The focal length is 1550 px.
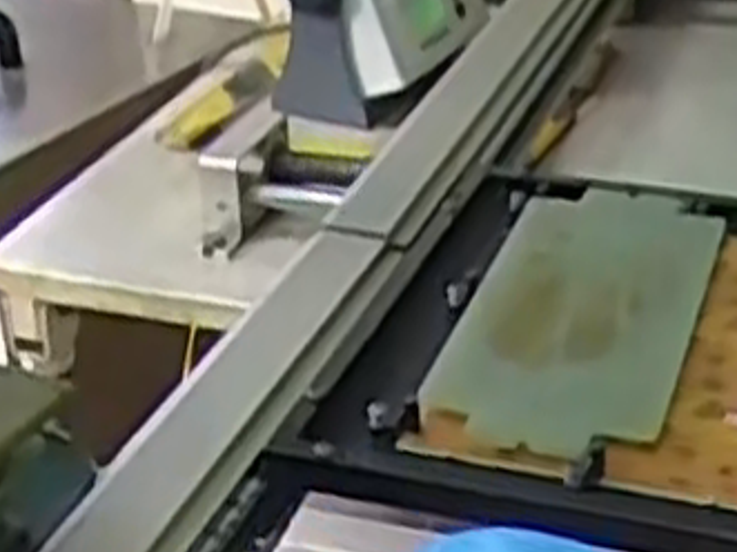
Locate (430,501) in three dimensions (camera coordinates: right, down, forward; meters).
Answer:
(0.023, 0.084, 0.574)

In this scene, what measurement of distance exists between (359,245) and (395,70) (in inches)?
14.31

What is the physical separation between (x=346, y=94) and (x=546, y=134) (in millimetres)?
175

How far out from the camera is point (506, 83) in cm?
68.8

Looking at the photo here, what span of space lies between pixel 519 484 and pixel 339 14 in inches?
22.13

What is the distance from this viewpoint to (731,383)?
0.639 meters

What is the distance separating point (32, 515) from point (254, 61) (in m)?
0.710

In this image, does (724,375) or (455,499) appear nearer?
(455,499)

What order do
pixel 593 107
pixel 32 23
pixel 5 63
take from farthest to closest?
pixel 32 23 > pixel 5 63 > pixel 593 107

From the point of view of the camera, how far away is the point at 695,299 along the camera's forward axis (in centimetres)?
71.0

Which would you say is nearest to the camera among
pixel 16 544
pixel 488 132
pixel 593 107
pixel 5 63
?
pixel 16 544

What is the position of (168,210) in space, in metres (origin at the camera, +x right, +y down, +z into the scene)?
(-0.127, -0.042, 0.987)

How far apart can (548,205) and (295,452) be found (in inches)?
9.00

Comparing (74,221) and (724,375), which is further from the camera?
(74,221)

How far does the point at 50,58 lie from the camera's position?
2.340m

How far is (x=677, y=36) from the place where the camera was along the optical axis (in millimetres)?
1376

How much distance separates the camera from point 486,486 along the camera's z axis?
57.1cm

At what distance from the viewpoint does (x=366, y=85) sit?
3.675 feet

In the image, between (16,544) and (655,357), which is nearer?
(16,544)

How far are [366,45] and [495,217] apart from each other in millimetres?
320

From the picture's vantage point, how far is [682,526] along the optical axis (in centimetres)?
54.7

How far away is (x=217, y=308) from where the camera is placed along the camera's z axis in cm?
93.9

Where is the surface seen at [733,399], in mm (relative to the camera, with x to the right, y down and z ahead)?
(148, 50, 626)
